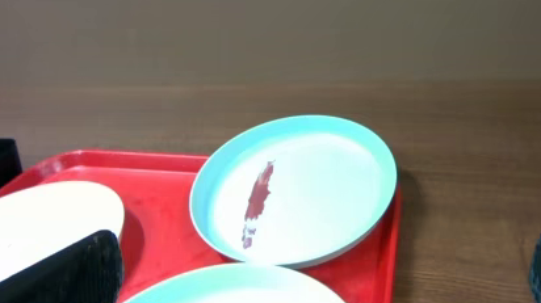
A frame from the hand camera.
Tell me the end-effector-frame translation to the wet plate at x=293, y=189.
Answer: 0.032 m left; 0.174 m down; 0.254 m forward
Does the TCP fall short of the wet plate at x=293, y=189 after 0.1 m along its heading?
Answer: Yes
